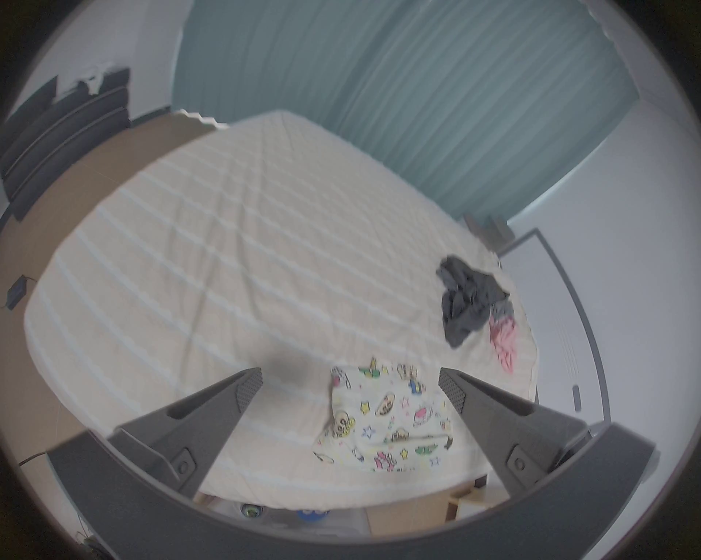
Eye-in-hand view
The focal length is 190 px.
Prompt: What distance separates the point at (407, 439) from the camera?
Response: Close to 11.8 in.

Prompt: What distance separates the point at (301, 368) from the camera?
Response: Close to 11.7 in.

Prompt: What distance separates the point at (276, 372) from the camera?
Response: Close to 10.7 in.

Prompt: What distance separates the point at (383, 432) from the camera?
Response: Close to 11.4 in.

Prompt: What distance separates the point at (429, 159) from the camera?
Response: Close to 48.5 in.

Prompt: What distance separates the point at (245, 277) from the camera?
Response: Close to 13.2 in.

